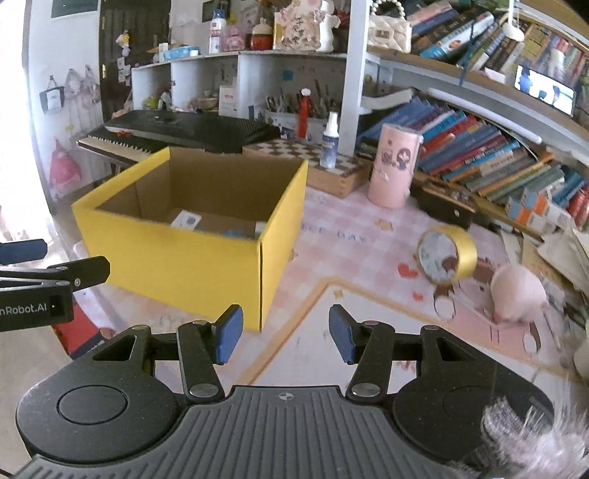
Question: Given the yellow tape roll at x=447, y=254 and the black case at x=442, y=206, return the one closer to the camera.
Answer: Closer: the yellow tape roll

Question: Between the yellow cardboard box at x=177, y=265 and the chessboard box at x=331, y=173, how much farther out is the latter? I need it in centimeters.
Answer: By about 28.7 centimeters.

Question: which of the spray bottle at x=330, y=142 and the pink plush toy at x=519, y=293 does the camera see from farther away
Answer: The spray bottle is the farther one.

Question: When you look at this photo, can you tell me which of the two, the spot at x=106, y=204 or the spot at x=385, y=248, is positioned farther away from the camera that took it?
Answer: The spot at x=385, y=248 is farther.

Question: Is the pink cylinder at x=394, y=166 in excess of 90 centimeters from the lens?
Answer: No.

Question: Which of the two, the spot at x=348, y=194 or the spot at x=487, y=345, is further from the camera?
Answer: The spot at x=348, y=194 is farther.

